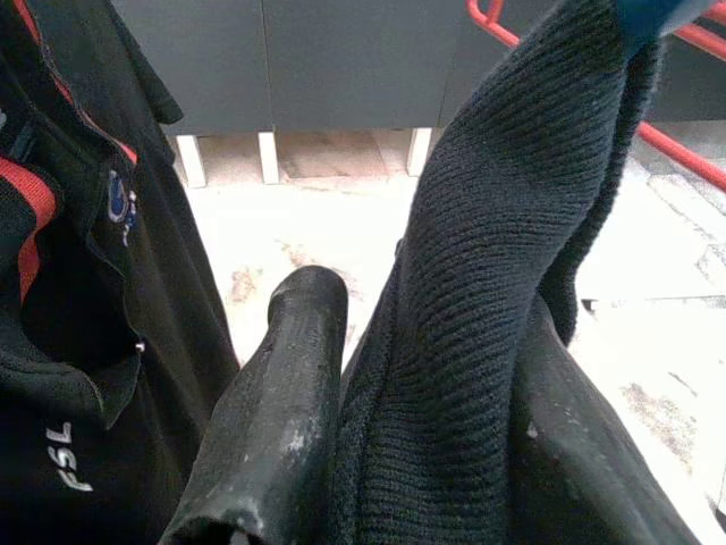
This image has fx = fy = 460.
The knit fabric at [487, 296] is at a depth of 6.1cm.
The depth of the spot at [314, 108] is 91.7cm.
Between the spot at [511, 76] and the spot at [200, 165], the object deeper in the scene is the spot at [200, 165].
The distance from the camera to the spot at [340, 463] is 6.4cm.
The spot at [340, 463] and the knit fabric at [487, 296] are 3.1cm apart.
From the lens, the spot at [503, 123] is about 6.7cm away.
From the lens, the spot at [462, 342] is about 6.0cm away.
